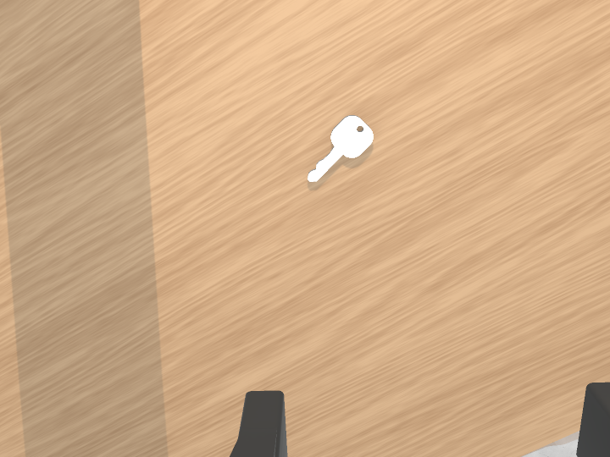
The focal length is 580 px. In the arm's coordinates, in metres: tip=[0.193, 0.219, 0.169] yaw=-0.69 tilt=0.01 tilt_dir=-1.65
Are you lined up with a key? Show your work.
Key: at (344, 144)
Going straight down, the gripper lands at: (350, 152)
Offset right in the picture: about -0.003 m
Offset up in the picture: about 0.005 m
Picture right, in the arm's axes = (cos(yaw), sin(yaw)) = (cos(-0.69), sin(-0.69)) = (0.771, -0.637)
Picture up, in the arm's axes = (-sin(yaw), cos(yaw)) = (0.637, 0.771)
Move = offset right * picture right + offset up * picture up = -0.003 * (0.771, -0.637) + 0.005 * (0.637, 0.771) = (0.001, 0.006) m
New position = tip + move = (0.193, 0.219) + (0.001, 0.006) = (0.194, 0.225) m
Distance to move = sqrt(0.001^2 + 0.006^2) = 0.006 m
Lined up (within 0.02 m)? 0.006 < 0.02, so yes
